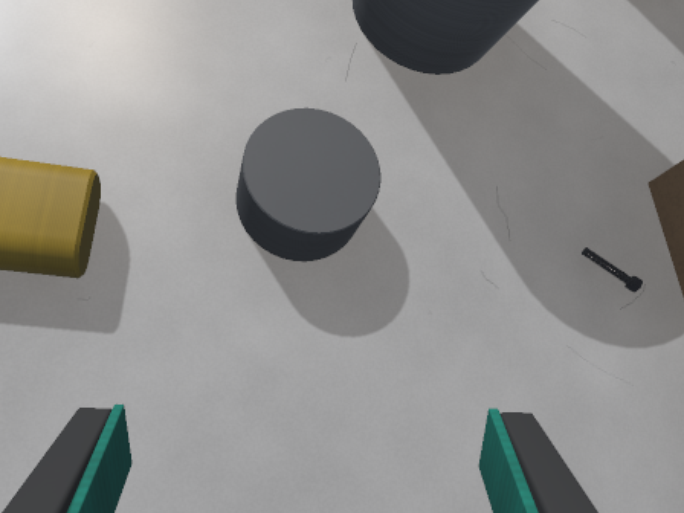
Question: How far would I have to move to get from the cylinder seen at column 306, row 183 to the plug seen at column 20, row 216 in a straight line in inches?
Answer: 2.9

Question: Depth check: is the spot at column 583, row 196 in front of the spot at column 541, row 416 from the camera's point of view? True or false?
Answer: false

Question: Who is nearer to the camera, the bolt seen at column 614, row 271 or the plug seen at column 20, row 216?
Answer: plug

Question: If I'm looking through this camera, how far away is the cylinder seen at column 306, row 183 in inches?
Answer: 6.8

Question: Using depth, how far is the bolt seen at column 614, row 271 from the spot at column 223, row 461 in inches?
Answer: 5.4

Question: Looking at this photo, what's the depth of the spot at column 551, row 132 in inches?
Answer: 9.1

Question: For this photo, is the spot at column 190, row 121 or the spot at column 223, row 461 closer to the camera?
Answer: spot at column 223, row 461

